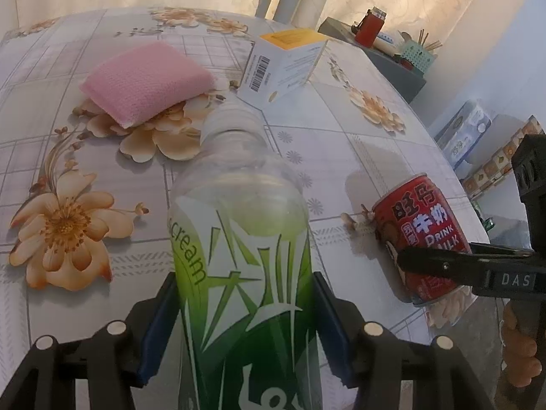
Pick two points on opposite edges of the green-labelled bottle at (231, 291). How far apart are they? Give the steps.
True span ≈ 5.0 cm
Opposite edges: (178, 293), (312, 289)
Span in the image = √((312 - 178)² + (293 - 289)²) = 134 px
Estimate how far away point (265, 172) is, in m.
0.102
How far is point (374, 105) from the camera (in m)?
0.328
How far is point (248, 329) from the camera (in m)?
0.078
